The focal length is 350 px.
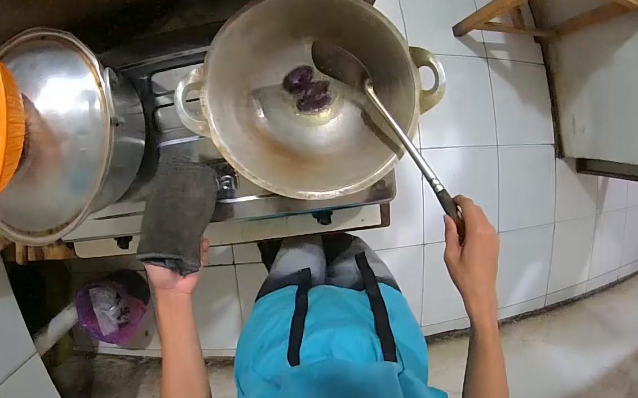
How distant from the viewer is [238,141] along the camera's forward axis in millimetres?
518

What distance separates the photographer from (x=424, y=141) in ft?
4.455

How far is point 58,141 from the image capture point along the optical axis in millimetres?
341

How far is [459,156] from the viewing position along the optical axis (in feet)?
4.562

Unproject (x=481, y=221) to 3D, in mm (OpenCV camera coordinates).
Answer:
(206, 27, 400)

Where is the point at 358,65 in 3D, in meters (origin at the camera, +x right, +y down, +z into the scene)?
(0.064, -0.200, 0.494)

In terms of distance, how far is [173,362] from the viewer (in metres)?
0.412

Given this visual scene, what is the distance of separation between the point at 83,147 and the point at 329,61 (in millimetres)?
384

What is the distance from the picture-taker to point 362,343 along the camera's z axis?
0.459 metres

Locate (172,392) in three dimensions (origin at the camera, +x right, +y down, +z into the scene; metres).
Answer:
(-0.193, 0.268, 0.389)

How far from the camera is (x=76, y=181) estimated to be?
1.242 feet

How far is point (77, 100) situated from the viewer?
1.132ft

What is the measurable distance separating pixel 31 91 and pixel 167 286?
33.6cm

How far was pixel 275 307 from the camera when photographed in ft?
1.884

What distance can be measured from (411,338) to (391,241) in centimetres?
93.0

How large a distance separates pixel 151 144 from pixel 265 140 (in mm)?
214
